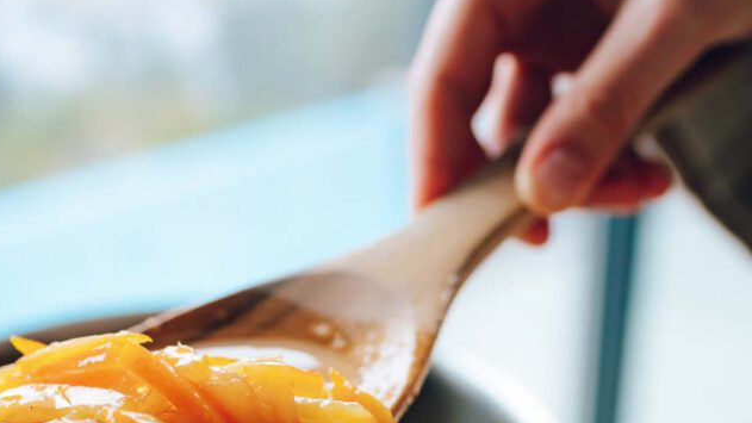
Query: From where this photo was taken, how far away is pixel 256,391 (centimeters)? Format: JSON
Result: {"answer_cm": 34.7}
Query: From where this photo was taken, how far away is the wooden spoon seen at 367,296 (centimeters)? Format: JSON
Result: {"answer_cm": 44.7}
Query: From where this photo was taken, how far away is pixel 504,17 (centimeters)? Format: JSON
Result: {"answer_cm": 54.5}
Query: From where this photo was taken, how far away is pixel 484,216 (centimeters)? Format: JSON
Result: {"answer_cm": 48.4}
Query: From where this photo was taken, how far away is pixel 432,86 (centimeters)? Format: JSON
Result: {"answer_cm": 55.6}
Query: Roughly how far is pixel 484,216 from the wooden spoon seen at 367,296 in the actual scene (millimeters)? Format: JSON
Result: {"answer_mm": 53}
